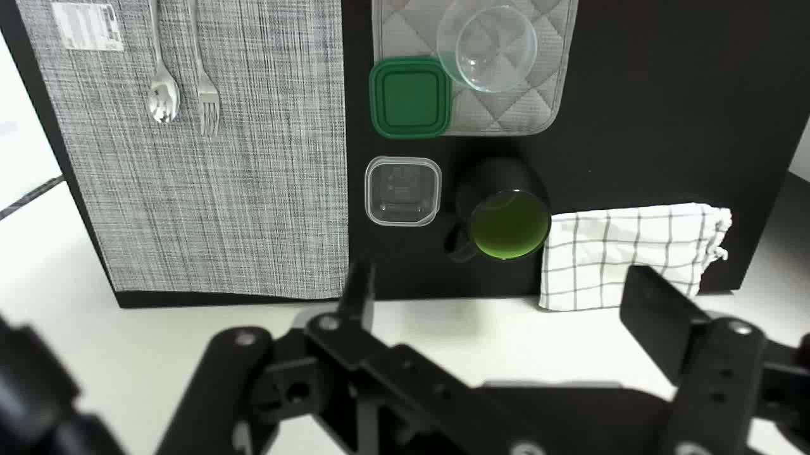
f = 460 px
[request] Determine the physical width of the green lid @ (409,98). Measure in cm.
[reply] 9.0cm.
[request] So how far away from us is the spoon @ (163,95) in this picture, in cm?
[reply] 52.2cm.
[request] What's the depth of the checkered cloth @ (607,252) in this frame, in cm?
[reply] 62.0cm.
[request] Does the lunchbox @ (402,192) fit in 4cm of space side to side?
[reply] No.
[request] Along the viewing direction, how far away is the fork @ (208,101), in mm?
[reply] 526mm.
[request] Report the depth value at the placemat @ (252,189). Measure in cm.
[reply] 58.4cm.
